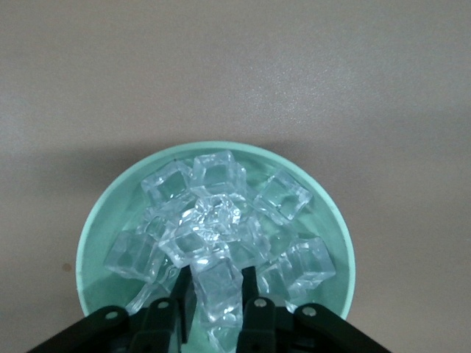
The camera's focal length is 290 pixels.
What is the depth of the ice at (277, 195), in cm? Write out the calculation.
True span: about 2.2 cm
Endpoints: (265, 184), (296, 212)
Span in the image = sqrt((296 - 265)^2 + (212 - 184)^2) = 42 px
Distance from the camera = focal length * true span / span in the image = 290 * 2.2 / 42 = 15.2 cm
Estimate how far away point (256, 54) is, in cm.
17.2
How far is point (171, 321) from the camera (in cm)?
10.7
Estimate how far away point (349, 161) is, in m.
0.183
